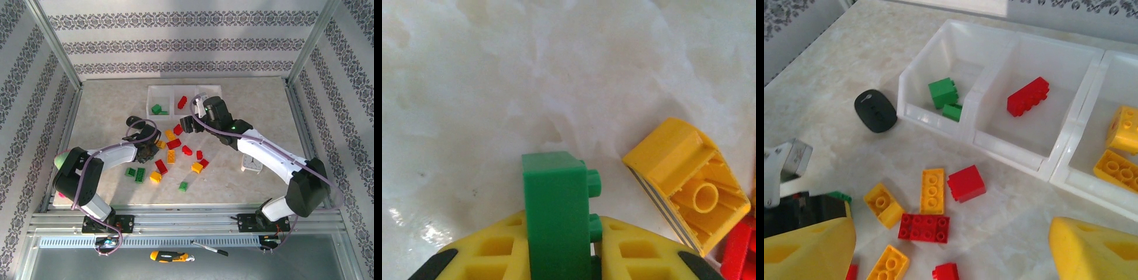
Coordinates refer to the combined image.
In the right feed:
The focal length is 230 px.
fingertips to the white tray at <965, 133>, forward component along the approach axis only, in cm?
21.7

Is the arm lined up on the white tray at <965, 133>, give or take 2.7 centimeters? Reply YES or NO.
NO

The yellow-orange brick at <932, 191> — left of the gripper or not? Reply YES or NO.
YES

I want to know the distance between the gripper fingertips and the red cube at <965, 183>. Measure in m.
0.199

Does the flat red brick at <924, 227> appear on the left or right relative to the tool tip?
left

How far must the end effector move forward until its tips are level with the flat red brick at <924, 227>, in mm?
143

